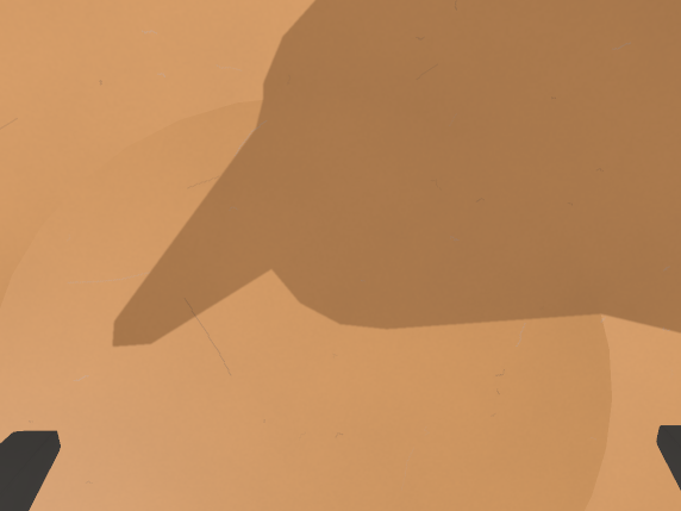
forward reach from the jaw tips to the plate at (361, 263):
2.5 cm.
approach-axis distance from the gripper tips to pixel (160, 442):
1.5 cm.
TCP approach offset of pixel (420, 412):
1.9 cm.
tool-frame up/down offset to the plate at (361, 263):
Up: 1.9 cm.
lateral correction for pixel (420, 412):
Right.
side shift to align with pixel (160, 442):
Left: 3.8 cm.
